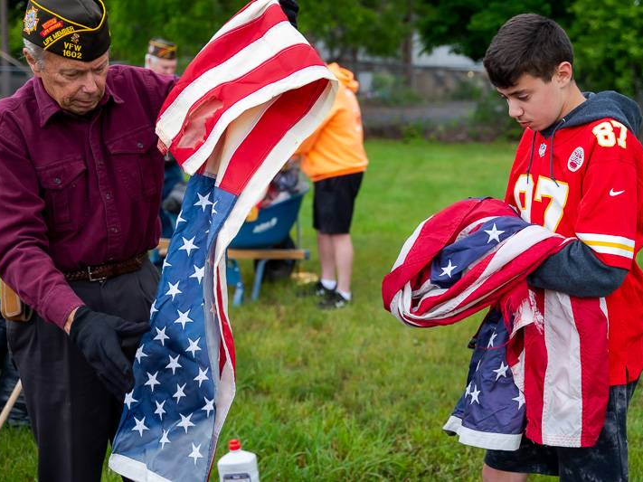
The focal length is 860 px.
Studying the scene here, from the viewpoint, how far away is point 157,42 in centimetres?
737

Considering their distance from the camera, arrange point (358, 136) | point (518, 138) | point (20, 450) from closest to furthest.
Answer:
point (20, 450)
point (358, 136)
point (518, 138)

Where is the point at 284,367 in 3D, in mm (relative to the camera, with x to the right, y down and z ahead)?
(-248, 846, 5716)

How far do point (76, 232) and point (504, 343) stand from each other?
60.2 inches

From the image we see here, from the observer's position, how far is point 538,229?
8.82 ft

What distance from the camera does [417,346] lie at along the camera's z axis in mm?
6014

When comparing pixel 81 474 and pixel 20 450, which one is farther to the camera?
pixel 20 450

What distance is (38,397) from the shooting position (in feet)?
10.2

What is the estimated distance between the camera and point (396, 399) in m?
5.16

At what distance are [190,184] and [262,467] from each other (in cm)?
174

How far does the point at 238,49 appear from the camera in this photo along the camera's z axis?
3065mm

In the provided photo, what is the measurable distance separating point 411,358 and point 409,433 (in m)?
1.16

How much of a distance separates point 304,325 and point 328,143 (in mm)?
1547

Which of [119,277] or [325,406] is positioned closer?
[119,277]

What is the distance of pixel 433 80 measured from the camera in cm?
2521

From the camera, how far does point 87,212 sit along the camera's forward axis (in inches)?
119

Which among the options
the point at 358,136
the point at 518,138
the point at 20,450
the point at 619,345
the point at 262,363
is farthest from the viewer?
the point at 518,138

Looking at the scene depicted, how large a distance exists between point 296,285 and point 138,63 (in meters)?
17.1

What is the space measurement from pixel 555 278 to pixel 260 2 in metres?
1.42

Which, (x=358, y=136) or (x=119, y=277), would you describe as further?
(x=358, y=136)

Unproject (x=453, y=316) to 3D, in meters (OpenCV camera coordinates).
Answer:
(0.44, 0.25, 2.83)

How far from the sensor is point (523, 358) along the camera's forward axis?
2.85 meters

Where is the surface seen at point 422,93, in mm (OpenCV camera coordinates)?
(2968, -4318, 25055)
